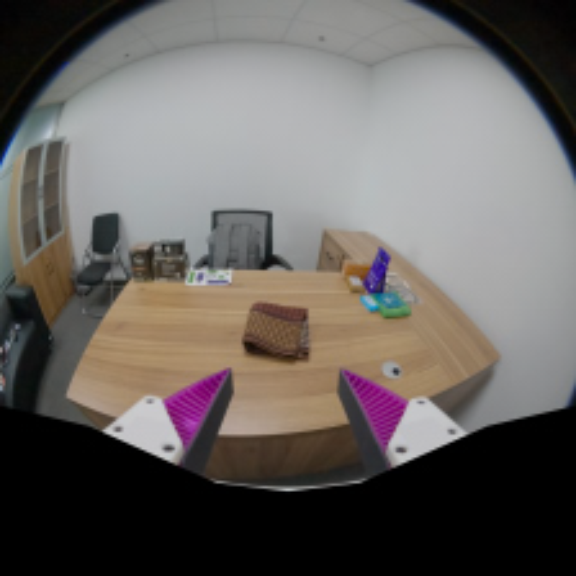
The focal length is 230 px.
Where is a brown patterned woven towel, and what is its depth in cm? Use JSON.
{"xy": [271, 327], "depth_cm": 62.4}
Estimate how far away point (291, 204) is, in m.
1.931
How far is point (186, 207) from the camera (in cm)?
172.5
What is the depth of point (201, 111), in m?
1.307
